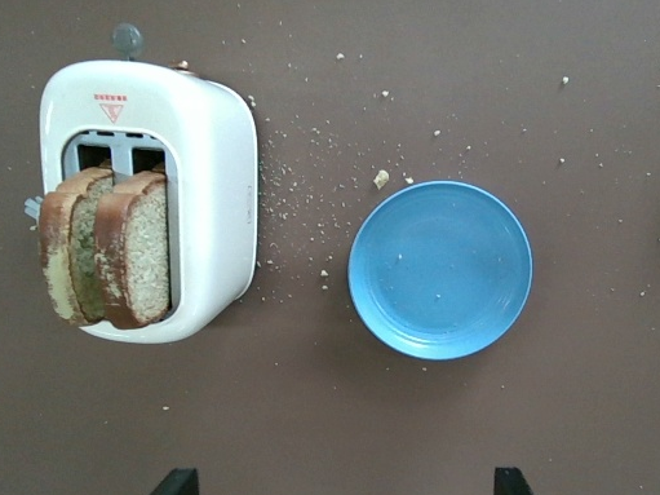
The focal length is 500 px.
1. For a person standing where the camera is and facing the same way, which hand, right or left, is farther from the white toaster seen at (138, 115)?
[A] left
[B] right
B
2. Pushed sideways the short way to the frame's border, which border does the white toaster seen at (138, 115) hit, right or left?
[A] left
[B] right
A
